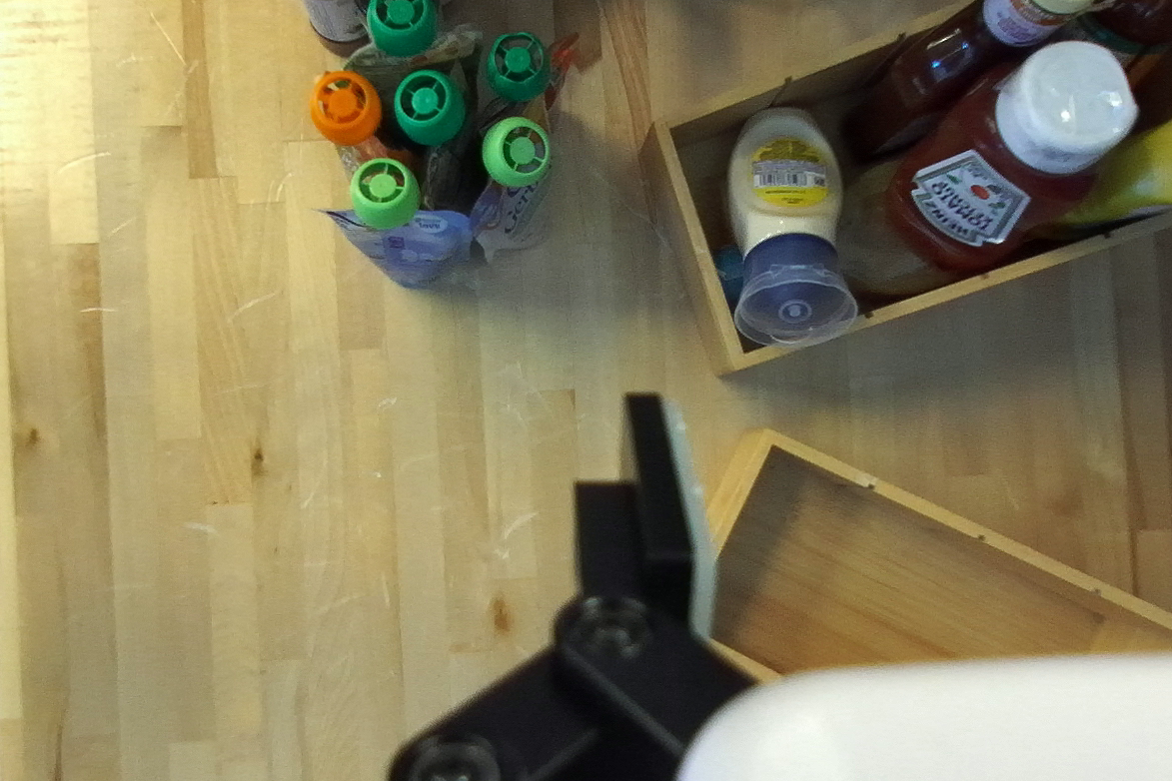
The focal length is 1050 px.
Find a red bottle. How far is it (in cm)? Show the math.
Pixel: (990, 180)
Edge pixels: (963, 99), (1065, 210)
Apparent span = sqrt((1065 - 963)**2 + (210 - 99)**2) = 151 px
Real span ~ 7.0 cm
Depth = focal length * real span / apparent span = 1050 * 7.0 / 151 = 48.7 cm
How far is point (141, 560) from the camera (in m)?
0.628
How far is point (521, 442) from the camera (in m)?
0.637
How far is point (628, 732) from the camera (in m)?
0.096
